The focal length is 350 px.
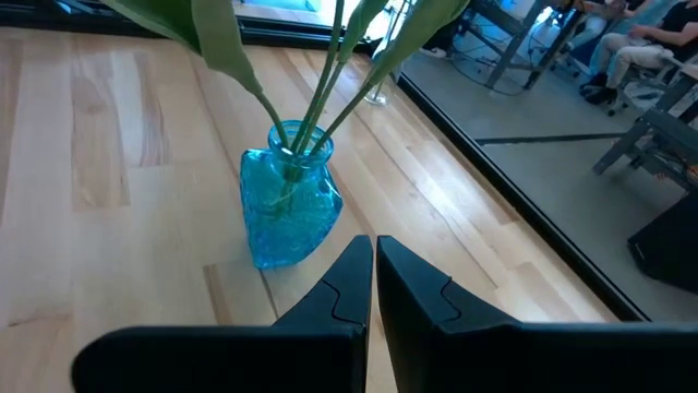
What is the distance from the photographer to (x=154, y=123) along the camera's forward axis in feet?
1.30

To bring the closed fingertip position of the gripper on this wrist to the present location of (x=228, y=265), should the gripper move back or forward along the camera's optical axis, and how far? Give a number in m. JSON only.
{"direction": "forward", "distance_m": 0.193}

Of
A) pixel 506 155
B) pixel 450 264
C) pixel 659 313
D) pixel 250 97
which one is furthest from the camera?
pixel 506 155

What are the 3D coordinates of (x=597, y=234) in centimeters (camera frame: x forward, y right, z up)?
(199.1, 142.5, -23.6)

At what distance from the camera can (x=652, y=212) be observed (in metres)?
2.37

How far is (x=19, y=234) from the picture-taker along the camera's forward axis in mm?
269

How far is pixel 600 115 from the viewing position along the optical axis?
346.1 centimetres

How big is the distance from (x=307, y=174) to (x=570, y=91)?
436.3 cm

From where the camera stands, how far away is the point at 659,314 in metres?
1.68

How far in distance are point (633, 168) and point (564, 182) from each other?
990mm

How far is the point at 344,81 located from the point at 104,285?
467mm

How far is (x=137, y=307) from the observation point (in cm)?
25.8

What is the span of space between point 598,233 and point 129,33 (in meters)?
2.35

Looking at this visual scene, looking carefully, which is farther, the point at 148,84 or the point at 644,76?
the point at 644,76

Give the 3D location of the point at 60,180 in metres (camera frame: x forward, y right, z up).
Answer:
(0.311, -0.256, 0.011)

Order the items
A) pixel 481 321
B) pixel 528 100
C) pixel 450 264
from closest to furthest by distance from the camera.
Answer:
pixel 481 321, pixel 450 264, pixel 528 100

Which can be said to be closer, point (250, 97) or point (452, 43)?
point (250, 97)

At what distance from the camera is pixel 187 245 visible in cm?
30.5

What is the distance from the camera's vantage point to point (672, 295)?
1.80 m

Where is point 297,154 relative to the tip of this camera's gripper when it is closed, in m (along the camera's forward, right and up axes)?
(0.139, -0.045, 0.045)

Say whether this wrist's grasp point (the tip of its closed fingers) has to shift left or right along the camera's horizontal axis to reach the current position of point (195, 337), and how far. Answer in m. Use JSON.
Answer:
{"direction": "left", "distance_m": 0.025}

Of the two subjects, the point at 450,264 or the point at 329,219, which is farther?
the point at 450,264

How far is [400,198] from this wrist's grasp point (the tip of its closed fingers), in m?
0.33

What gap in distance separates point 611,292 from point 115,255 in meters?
0.51

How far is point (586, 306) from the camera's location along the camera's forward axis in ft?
1.29

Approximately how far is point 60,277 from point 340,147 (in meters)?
0.32

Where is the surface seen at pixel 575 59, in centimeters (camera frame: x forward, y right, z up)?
(372.6, 243.6, 141.8)
